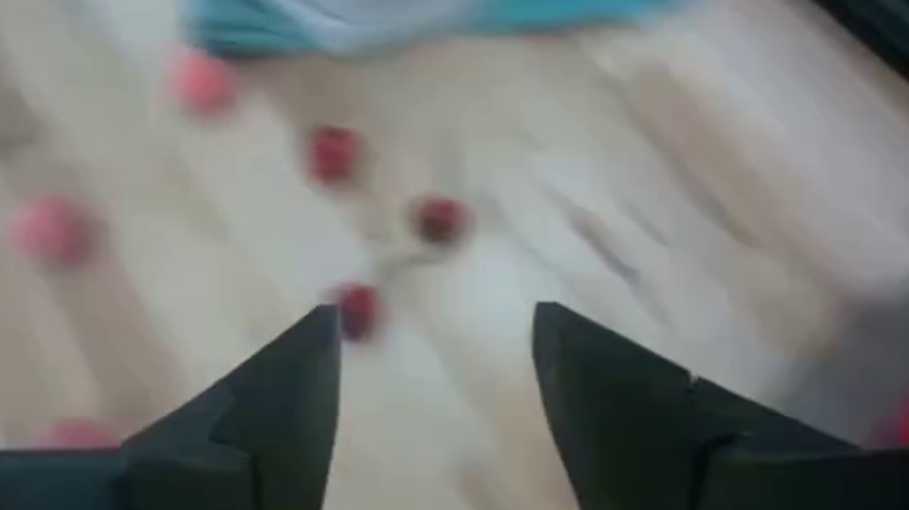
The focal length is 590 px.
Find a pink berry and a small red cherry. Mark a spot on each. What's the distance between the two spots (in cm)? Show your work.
Pink berry: pixel (206, 83), depth ≈ 26.6 cm
Small red cherry: pixel (442, 215), depth ≈ 23.4 cm
Difference across the image ≈ 12.1 cm
Depth difference = 26.6 - 23.4 = 3.2 cm
Distance = sqrt(difference across the image^2 + depth difference^2) = sqrt(12.1^2 + 3.2^2) = 12.5 cm
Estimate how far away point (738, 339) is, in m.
0.225
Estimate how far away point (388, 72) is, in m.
0.274
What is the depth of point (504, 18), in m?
0.269
